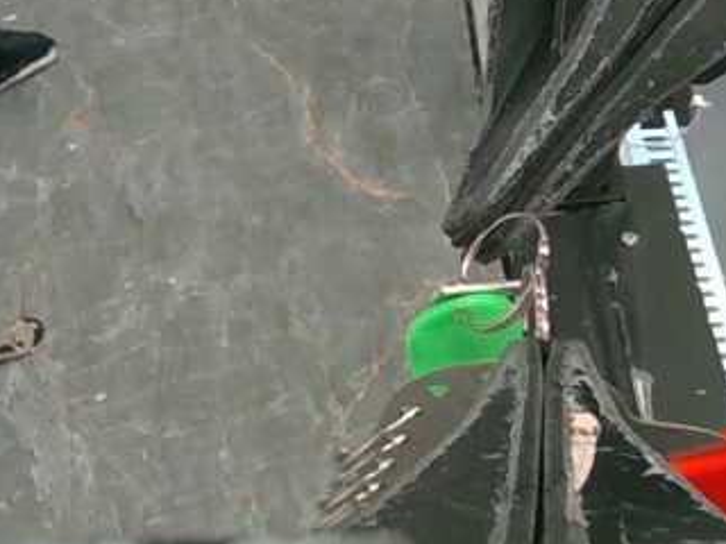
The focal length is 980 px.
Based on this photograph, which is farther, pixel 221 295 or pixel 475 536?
pixel 221 295

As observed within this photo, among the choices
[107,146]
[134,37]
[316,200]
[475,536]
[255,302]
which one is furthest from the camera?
[134,37]

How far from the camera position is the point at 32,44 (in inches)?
28.18

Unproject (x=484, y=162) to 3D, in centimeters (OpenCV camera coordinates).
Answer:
(2.3, -2.1, 18.2)

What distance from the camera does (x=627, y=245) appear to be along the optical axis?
1.922ft

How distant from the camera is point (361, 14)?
73.4 centimetres

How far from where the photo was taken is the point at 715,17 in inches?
6.45

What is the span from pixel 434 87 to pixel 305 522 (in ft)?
1.04

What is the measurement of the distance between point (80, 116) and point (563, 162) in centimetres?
56.6

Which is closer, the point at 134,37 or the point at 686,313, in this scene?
the point at 686,313

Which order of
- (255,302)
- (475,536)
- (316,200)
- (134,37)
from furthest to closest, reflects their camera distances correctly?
(134,37) → (316,200) → (255,302) → (475,536)

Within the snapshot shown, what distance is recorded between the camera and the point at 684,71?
0.549 ft

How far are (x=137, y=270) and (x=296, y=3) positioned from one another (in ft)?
0.83

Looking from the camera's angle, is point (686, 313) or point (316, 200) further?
point (316, 200)

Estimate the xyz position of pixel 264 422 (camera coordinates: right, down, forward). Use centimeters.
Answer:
(-4.9, 8.0, 54.4)

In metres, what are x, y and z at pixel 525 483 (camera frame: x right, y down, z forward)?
(0.016, 0.021, 0.095)

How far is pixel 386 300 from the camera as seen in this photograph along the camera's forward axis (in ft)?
1.91

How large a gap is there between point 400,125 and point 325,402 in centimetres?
20.9

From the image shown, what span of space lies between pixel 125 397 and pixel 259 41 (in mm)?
287

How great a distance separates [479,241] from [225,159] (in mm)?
495

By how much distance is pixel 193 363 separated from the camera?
57.0 cm

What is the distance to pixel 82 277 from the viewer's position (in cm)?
61.1

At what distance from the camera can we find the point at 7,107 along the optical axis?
0.70 metres
